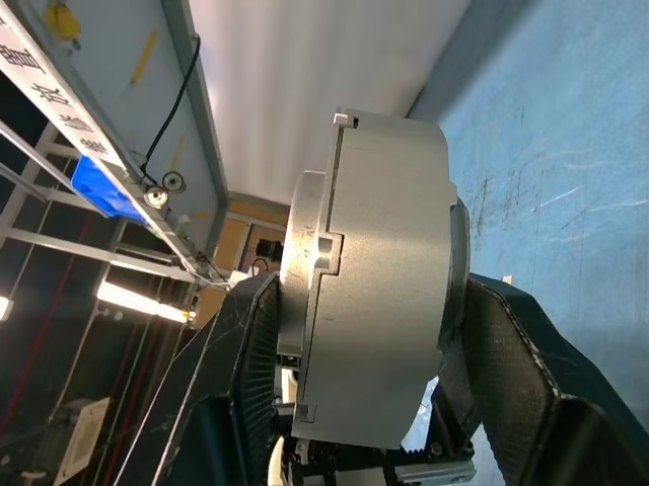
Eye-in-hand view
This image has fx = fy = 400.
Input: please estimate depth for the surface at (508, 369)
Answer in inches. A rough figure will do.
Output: 3 in, roughly.
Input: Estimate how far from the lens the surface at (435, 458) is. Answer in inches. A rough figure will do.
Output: Around 6 in.
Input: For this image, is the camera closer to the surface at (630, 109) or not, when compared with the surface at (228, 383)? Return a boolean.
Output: False
